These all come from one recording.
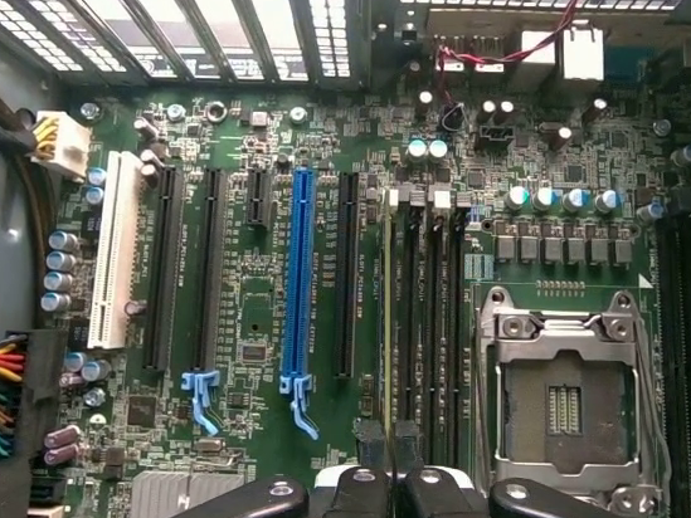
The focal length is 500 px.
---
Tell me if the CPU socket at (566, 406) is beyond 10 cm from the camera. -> Yes.
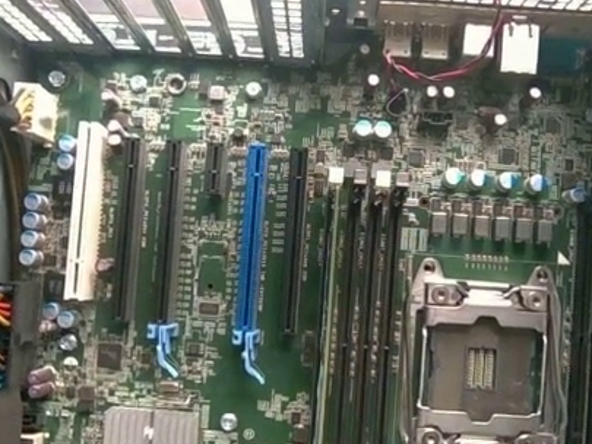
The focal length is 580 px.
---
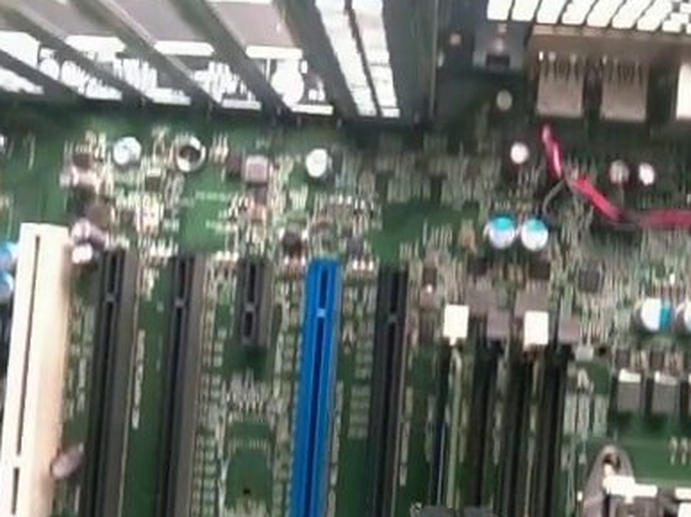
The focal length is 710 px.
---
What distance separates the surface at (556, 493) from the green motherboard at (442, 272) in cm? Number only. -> 7.3
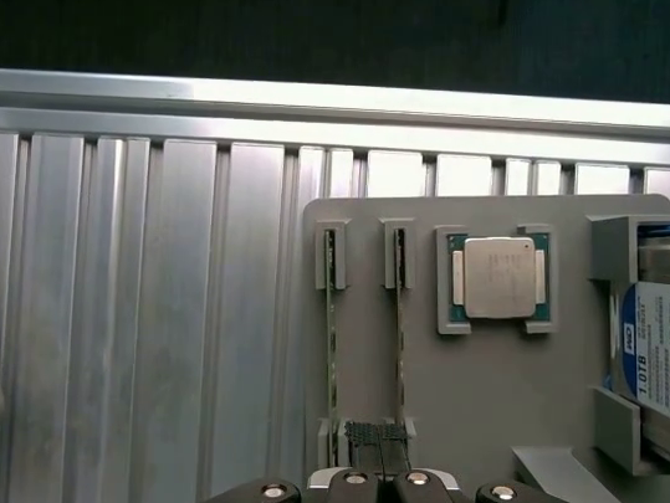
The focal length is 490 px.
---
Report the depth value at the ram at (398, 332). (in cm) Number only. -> 25.9
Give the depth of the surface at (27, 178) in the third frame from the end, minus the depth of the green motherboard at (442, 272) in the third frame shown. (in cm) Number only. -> 8.2
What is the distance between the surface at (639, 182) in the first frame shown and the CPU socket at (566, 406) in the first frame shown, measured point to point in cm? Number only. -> 10.8
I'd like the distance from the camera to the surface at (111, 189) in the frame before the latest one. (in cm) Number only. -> 22.2
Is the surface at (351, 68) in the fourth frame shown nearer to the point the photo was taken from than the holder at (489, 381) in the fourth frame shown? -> No.
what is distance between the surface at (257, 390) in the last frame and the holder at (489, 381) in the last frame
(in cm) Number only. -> 13.0
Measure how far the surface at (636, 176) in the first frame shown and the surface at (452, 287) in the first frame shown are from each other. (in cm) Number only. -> 10.1
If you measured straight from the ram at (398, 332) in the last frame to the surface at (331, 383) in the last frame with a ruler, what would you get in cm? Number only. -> 4.4
